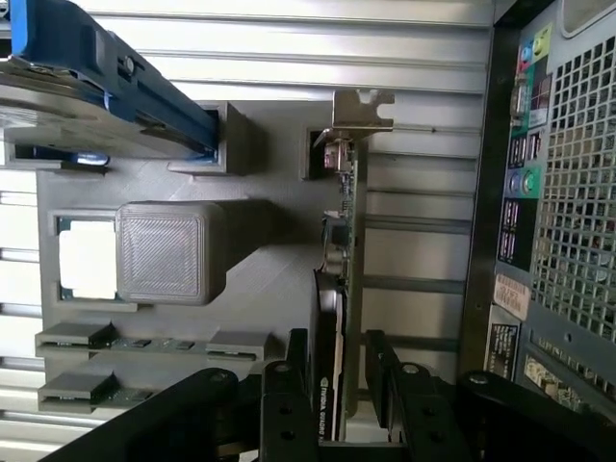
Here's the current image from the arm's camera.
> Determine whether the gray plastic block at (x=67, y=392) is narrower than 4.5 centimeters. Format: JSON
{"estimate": true}
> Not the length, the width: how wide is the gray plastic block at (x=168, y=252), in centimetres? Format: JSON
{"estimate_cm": 2.9}
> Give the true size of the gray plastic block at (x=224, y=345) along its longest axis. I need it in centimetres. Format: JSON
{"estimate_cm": 4.0}
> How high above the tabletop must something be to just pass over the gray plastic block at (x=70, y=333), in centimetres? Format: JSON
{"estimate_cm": 2.1}
